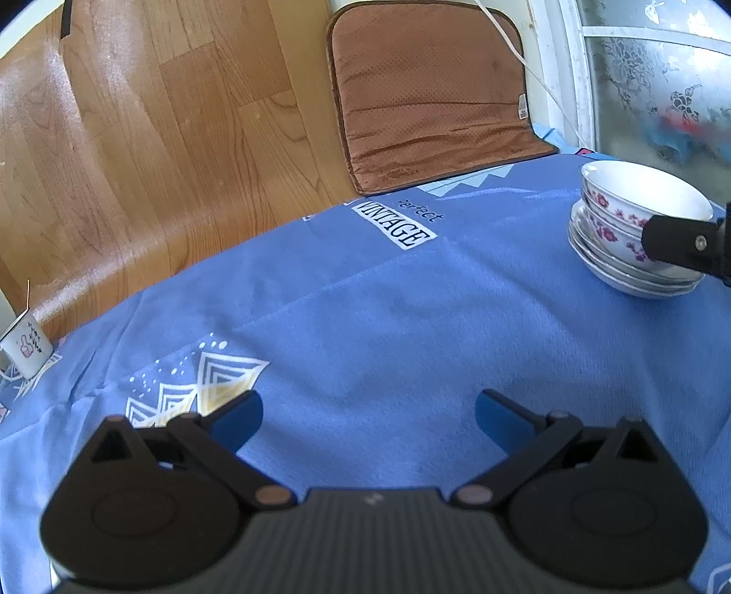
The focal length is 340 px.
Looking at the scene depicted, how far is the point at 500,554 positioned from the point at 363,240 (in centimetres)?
32.4

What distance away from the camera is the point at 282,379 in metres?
0.210

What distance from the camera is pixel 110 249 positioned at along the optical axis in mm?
440

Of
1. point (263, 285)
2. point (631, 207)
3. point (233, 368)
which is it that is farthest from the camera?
point (263, 285)

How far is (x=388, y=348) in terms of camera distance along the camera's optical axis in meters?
0.210

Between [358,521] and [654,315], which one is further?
[654,315]

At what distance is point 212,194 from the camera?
46.7 centimetres

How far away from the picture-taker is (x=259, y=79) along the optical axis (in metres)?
0.395

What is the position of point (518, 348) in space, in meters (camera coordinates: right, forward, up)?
(0.083, 0.181, -0.020)

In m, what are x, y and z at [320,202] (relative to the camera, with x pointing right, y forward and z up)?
(-0.081, 0.501, 0.172)

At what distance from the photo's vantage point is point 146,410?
0.213 meters

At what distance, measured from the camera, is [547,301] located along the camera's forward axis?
0.203 m

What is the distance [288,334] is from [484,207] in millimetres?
236

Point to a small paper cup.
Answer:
[25, 347]

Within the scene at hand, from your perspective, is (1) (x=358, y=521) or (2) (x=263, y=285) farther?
(2) (x=263, y=285)

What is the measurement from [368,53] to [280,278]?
0.377m

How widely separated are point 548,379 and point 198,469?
0.162 meters

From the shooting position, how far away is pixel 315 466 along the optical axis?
15.6 centimetres
